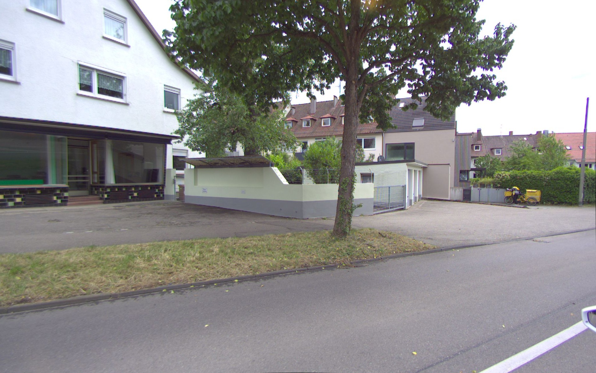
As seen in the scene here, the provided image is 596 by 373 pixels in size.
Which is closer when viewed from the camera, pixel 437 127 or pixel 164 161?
pixel 164 161

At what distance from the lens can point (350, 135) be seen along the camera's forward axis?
7.04 meters

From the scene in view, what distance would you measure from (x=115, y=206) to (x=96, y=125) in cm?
316

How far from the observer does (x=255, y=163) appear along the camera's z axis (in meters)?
12.6

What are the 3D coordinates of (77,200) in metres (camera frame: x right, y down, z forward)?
(-9.03, 0.46, 12.39)

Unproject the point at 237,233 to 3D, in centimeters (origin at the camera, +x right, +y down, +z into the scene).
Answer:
(-164, 111, 799)

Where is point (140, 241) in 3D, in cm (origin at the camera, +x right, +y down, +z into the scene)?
(-349, 111, 669)

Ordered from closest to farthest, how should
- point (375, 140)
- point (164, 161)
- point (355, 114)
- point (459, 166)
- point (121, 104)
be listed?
1. point (355, 114)
2. point (121, 104)
3. point (164, 161)
4. point (459, 166)
5. point (375, 140)

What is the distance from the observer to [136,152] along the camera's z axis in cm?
1775

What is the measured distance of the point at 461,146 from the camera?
3150cm

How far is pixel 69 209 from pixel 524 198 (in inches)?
1196

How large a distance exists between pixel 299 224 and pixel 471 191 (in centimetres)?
2462

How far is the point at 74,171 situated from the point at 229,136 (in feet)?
33.9

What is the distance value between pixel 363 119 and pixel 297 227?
14.9ft

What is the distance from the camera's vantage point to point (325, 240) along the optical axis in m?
6.78

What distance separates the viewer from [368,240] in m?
7.06

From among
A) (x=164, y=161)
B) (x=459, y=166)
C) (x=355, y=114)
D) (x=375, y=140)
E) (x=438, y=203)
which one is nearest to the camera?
(x=355, y=114)

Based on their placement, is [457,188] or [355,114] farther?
[457,188]

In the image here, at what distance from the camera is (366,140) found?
41567 millimetres

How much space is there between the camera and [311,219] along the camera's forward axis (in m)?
10.5

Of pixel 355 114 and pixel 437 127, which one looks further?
pixel 437 127

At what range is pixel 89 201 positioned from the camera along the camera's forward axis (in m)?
12.7

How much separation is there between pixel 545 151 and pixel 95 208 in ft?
134
